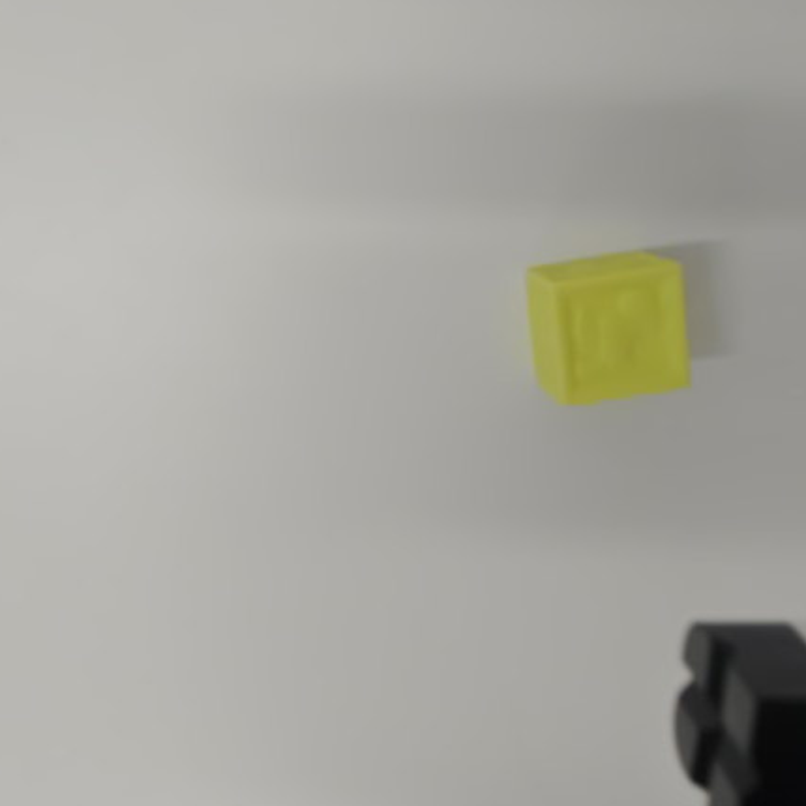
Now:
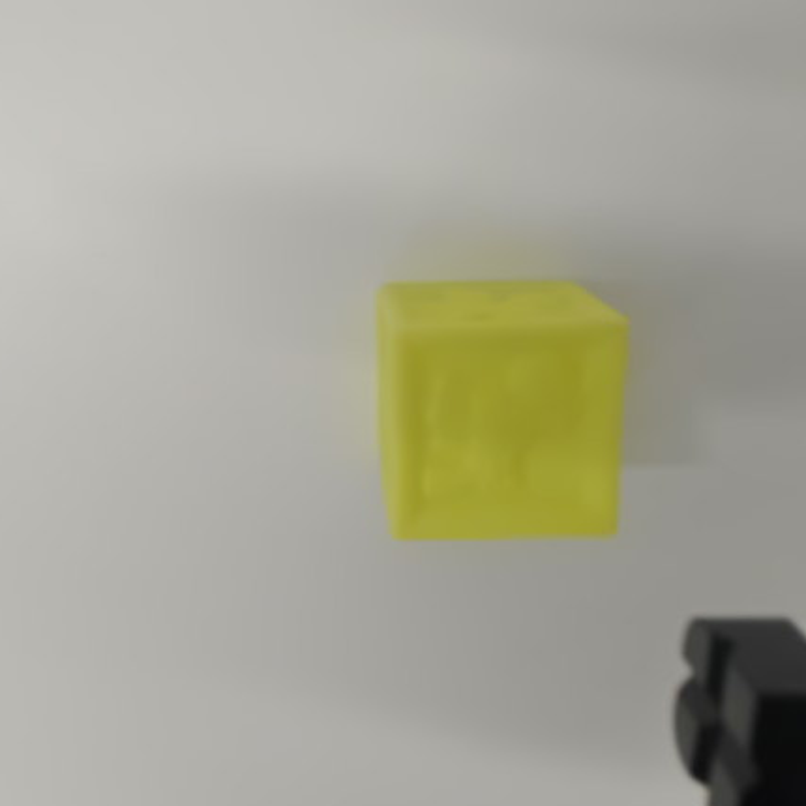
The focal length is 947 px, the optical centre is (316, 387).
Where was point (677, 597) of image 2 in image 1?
[735, 442]
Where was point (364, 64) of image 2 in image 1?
[505, 143]
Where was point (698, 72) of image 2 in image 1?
[701, 121]
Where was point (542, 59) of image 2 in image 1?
[609, 126]
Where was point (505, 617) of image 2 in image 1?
[627, 469]
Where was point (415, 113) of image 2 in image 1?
[537, 166]
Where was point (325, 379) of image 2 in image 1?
[499, 331]
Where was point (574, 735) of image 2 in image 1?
[682, 543]
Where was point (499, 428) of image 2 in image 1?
[616, 335]
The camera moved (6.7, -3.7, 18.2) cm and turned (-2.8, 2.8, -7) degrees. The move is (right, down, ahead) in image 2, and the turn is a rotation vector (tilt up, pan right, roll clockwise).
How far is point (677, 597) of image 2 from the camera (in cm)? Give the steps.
Same point in image 1: (735, 442)
Lens distortion: small
Corrected for the turn = (735, 442) rotated by (2.8, -2.8, 7) degrees = (673, 442)
Disparity in y = 442 - 597 = -155 px
Pixels from centre = 442 - 387 = 55 px
Depth = (focal length * move down - pixels from centre * move ahead) / disparity = (947 * (-3.7) - 55 * 18.2) / (-155) = (-3503.9 - 1001) / (-155) = -4504.9 / (-155) = 29.1 cm
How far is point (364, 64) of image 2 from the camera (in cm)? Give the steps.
Same point in image 1: (505, 143)
Lens distortion: small
Corrected for the turn = (505, 143) rotated by (2.8, -2.8, 7) degrees = (491, 118)
Disparity in x = 491 - 364 = 127 px
Pixels from centre = 491 - 316 = 175 px
Depth = (focal length * move right - pixels from centre * move ahead) / disparity = (947 * 6.7 - 175 * 18.2) / 127 = (6344.9 - 3185) / 127 = 3159.9 / 127 = 24.9 cm
